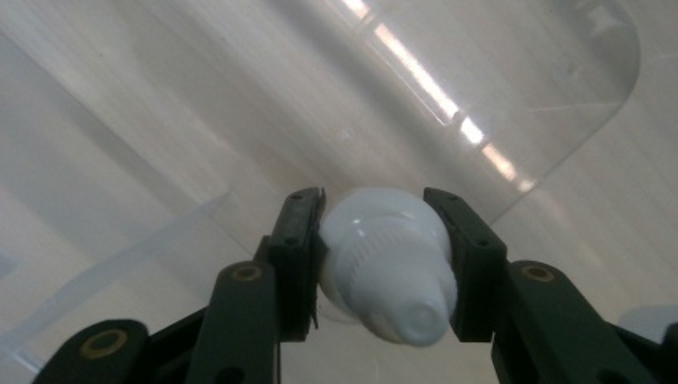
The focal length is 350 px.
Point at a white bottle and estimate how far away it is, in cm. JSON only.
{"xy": [387, 277], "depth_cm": 6.7}
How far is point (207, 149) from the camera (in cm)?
14.8
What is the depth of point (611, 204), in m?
0.150
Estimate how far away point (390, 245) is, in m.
0.073
